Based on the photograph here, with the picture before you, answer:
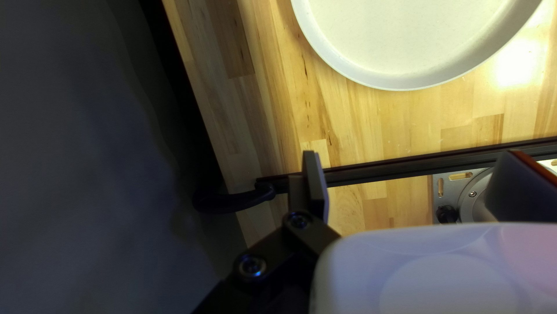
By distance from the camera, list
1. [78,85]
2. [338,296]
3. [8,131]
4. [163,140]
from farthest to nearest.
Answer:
[163,140] → [78,85] → [8,131] → [338,296]

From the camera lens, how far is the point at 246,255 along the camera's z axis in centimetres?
9.5

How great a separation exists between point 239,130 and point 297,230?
0.33 m

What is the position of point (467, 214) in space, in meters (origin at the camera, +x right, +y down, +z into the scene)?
(0.258, 0.068, 0.423)

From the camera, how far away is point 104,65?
386mm

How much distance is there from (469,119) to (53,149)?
1.511ft

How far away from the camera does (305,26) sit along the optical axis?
333 mm

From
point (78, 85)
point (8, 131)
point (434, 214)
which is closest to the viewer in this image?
point (8, 131)

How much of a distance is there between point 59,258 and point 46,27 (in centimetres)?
23.4

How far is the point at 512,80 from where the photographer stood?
13.66 inches

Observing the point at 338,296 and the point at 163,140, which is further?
the point at 163,140

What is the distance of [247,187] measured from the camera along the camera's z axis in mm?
456

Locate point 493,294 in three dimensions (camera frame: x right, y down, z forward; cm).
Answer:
(4.4, 2.6, 6.3)

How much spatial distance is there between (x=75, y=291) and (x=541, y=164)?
1.791 feet

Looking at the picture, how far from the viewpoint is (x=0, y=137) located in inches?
10.43

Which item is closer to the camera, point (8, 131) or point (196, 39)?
point (8, 131)

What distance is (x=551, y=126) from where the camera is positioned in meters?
0.36

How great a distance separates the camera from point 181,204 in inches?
19.68

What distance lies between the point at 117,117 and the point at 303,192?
1.162ft

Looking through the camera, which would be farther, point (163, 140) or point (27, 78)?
point (163, 140)

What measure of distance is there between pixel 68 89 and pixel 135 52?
13.7cm

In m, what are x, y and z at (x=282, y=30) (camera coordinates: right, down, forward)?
(0.005, -0.151, 0.350)

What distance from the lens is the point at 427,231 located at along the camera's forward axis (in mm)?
78
